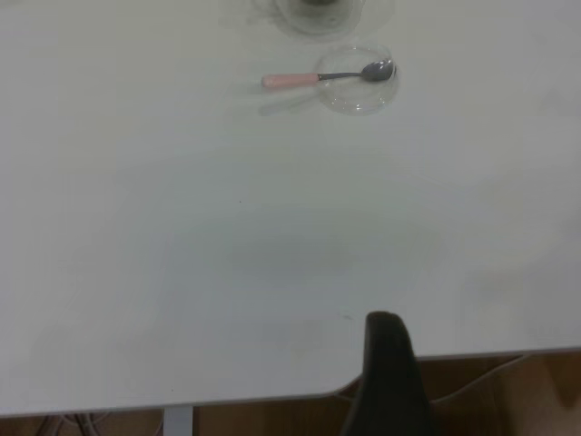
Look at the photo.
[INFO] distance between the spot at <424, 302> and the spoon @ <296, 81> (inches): 10.2
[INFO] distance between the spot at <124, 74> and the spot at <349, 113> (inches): 9.2
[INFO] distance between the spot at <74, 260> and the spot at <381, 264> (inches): 10.5
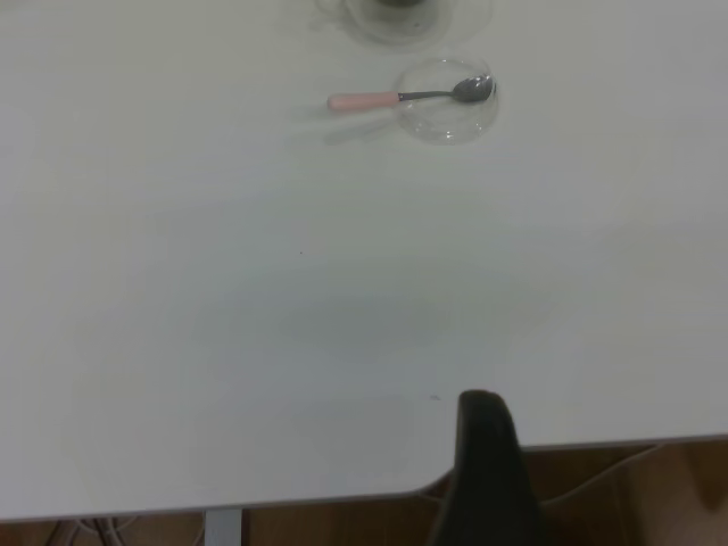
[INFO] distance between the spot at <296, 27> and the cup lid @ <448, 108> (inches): 6.1
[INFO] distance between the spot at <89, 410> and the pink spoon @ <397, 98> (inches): 13.0
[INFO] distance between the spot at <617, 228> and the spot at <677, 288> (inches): 2.4
